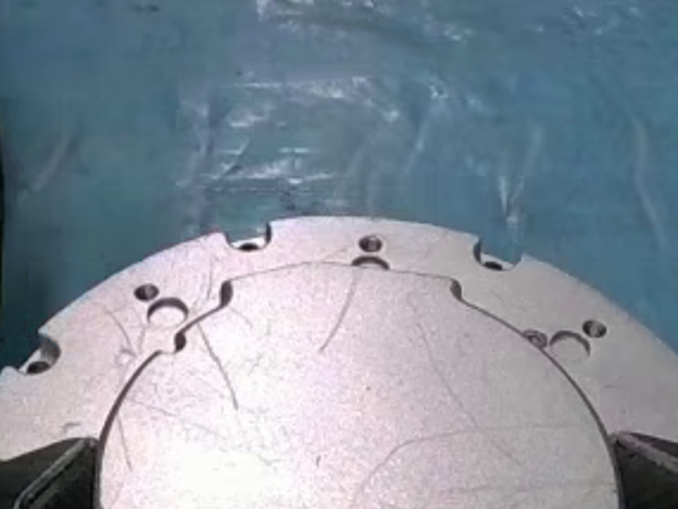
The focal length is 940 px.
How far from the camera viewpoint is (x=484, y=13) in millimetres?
308

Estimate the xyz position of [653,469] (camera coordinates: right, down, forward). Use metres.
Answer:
(0.030, 0.021, 0.092)

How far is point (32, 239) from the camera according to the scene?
21.9cm

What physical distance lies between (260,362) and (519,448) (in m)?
0.029

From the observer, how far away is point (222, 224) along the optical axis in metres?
0.225

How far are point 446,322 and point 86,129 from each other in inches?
6.80

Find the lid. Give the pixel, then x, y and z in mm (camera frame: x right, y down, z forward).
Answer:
(358, 495), at (2, 24, 91)

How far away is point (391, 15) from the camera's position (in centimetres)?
30.4

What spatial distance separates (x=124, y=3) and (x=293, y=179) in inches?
4.23

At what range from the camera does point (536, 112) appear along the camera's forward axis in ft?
0.873

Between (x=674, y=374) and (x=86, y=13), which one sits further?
(x=86, y=13)

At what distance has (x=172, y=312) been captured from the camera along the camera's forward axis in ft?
0.373

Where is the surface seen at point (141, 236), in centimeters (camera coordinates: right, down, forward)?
(-4.7, -0.4, 22.2)

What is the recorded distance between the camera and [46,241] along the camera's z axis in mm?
219

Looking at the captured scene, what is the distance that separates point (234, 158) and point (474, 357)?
0.153 meters

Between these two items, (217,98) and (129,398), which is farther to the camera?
(217,98)

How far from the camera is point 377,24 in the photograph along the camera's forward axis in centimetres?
30.0

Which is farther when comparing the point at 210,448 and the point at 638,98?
the point at 638,98
